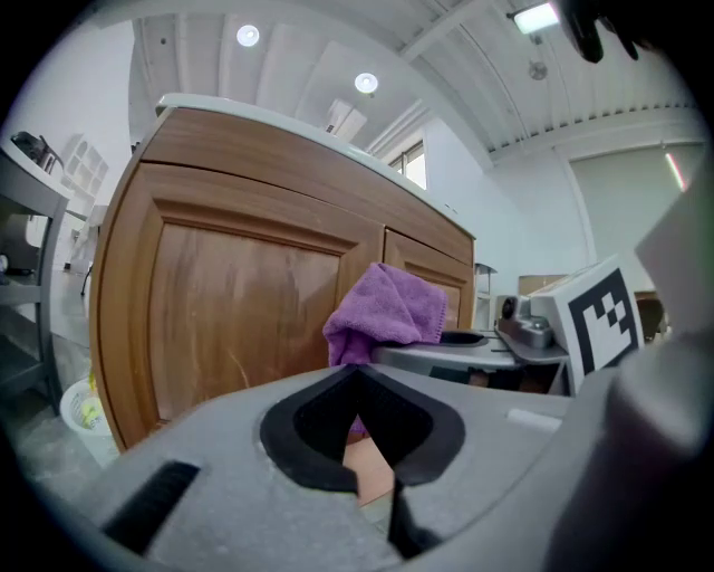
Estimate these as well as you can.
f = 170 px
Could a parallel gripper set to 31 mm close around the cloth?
no

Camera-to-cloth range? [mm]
125 mm

